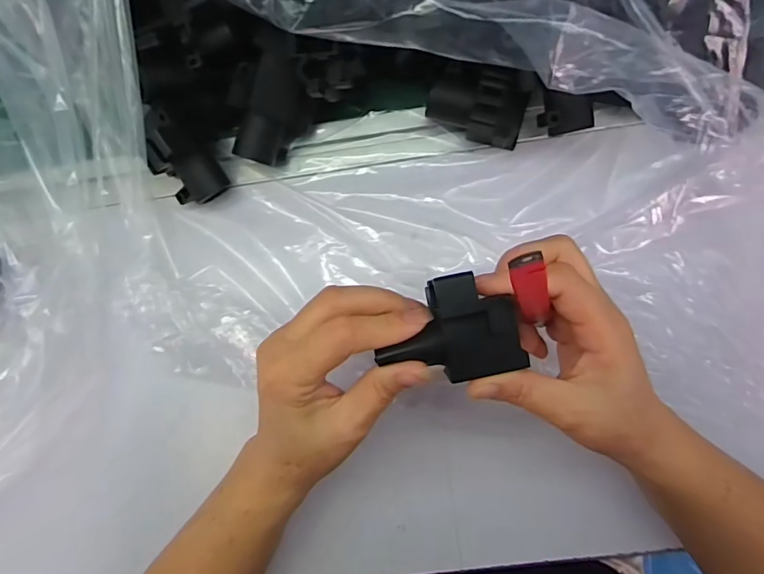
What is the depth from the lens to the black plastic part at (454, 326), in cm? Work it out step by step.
Edges: (374, 356), (529, 356)
Actual size across the view: about 7.1 cm
Size in pixels = 529 - 374 = 155 px
Focal length: about 470 px
Distance from the camera = focal length * actual size / size in pixels = 470 * 7.1 / 155 = 21.5 cm
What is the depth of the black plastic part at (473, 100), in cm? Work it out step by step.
Edges: (431, 88), (524, 114)
Actual size across the view: about 6.9 cm
Size in pixels = sqrt((524 - 431)^2 + (114 - 88)^2) = 97 px
Distance from the camera = focal length * actual size / size in pixels = 470 * 6.9 / 97 = 33.4 cm
